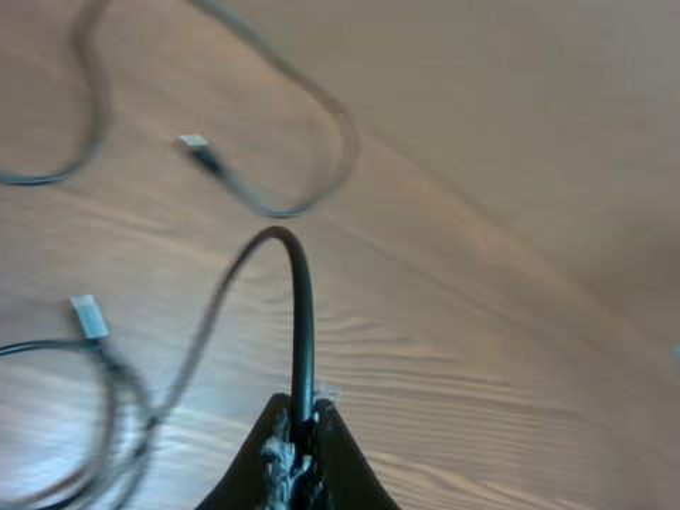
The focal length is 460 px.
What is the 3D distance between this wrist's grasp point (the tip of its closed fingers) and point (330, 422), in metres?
0.018

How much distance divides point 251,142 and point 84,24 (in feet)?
0.538

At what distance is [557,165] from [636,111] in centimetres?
10.5

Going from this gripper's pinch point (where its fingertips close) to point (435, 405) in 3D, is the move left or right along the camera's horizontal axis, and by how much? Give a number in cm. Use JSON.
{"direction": "right", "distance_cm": 10.4}

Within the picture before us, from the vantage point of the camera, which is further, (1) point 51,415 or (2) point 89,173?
(2) point 89,173

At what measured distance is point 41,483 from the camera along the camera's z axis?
0.236 meters

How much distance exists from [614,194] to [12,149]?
0.705 metres

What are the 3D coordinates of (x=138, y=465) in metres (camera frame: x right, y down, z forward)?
(-0.124, 0.129, 0.271)

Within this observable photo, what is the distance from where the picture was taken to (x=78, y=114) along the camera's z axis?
1.063ft

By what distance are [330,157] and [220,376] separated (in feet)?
0.888

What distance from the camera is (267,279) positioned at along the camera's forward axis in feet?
1.270

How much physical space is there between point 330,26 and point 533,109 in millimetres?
254

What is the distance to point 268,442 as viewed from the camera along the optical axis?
2.77 inches

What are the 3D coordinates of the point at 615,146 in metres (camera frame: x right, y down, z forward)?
(0.338, -0.133, 0.588)

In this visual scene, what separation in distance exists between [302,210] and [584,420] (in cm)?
53.0

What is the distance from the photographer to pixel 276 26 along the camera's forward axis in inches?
18.61

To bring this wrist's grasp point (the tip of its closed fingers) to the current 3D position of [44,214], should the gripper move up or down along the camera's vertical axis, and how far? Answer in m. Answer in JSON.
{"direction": "up", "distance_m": 0.060}

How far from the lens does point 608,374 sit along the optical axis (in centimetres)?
79.0

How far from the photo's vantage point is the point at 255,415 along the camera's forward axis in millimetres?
336

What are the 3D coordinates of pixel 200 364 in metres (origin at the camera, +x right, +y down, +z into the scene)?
(-0.100, 0.078, 0.320)

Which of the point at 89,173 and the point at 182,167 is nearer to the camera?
the point at 89,173

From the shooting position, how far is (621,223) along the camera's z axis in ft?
2.348

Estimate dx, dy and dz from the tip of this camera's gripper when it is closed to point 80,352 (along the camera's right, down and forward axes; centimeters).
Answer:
(-15.2, 2.6, 17.6)

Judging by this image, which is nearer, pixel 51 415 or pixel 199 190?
pixel 51 415

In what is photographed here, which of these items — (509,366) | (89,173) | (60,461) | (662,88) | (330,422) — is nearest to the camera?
(330,422)

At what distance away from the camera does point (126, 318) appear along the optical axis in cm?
29.7

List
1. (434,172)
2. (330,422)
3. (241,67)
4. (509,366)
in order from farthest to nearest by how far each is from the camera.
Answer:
1. (434,172)
2. (509,366)
3. (241,67)
4. (330,422)
